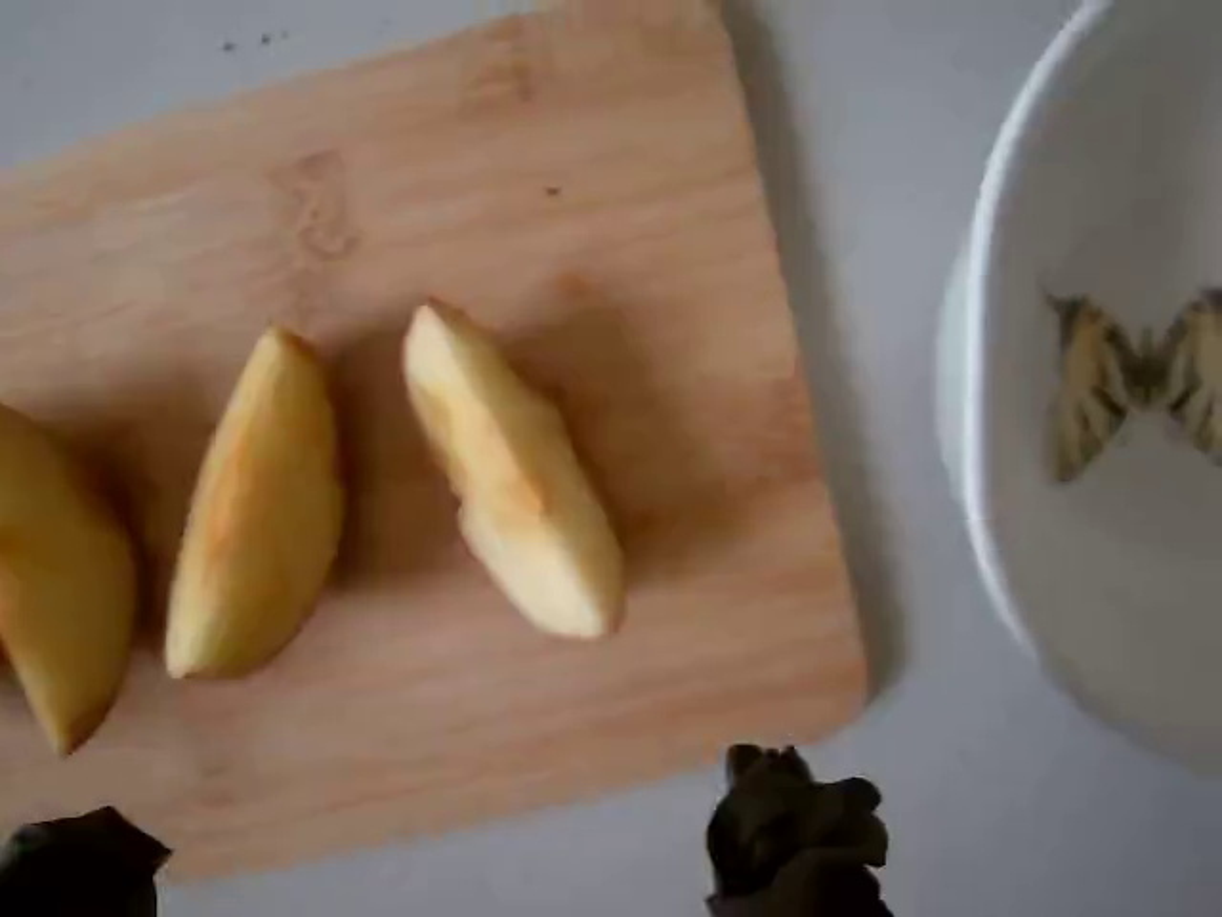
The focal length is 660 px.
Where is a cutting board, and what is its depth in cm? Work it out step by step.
Position in the image: (571, 232)
Endpoints: (287, 82), (453, 828)
Apparent size = √((453 − 287)² + (828 − 82)²) = 764 px
True size ≈ 20.5 cm
Distance from the camera = focal length × true size / apparent size = 660 × 20.5 / 764 = 17.7 cm
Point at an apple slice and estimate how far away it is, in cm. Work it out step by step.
Position in the image: (514, 472)
Endpoints: (429, 304), (589, 638)
Apparent size = √((589 − 429)² + (638 − 304)²) = 370 px
True size ≈ 8.6 cm
Distance from the camera = focal length × true size / apparent size = 660 × 8.6 / 370 = 15.3 cm
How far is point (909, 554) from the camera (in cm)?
17.3
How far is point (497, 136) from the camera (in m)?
0.175
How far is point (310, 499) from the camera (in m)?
0.161
